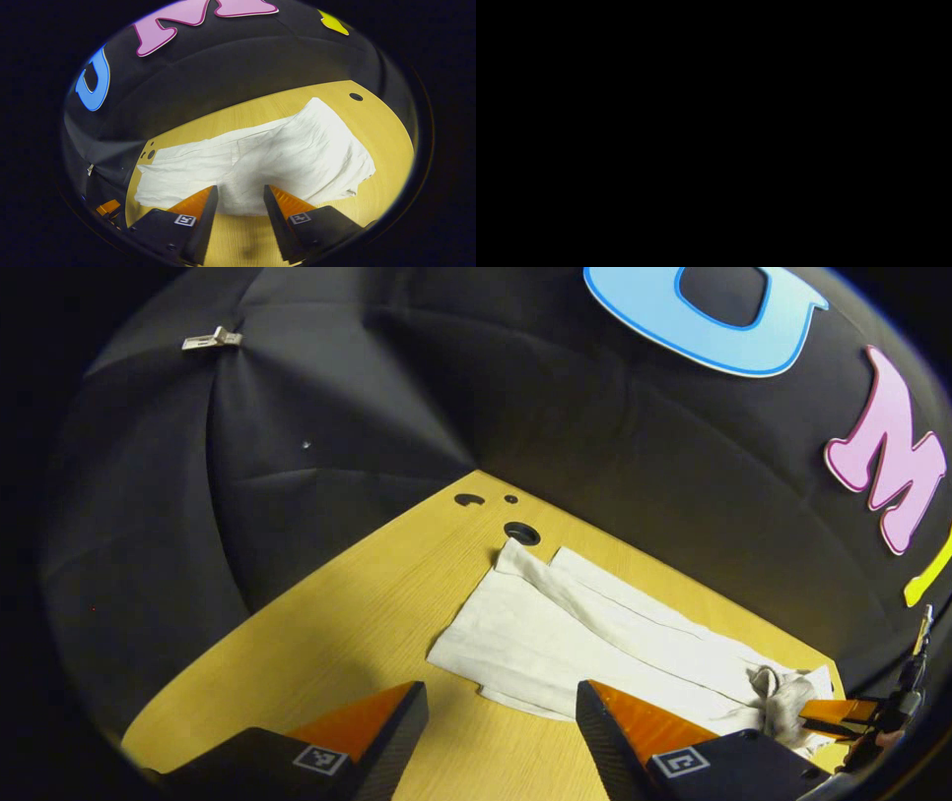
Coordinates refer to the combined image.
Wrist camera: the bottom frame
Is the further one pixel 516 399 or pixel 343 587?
pixel 516 399

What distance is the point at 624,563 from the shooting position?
462mm

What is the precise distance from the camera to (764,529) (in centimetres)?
33.8

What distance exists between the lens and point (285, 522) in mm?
524

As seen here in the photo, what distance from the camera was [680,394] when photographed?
0.298m

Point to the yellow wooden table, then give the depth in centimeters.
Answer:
[346,618], 24.8 centimeters

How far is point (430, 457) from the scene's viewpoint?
548mm

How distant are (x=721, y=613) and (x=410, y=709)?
0.561m

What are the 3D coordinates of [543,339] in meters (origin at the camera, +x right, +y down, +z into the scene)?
(0.080, -0.292, 0.333)

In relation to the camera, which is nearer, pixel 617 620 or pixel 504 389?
pixel 617 620

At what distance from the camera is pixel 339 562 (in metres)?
0.304

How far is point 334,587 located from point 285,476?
1.144 feet

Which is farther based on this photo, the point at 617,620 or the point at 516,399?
the point at 516,399

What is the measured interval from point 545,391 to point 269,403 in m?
0.438

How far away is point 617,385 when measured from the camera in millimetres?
336

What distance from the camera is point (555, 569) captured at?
38.7 centimetres

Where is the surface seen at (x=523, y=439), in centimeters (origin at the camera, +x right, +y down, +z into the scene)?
(7.1, -17.0, 47.3)

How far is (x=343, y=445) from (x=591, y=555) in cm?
46.5
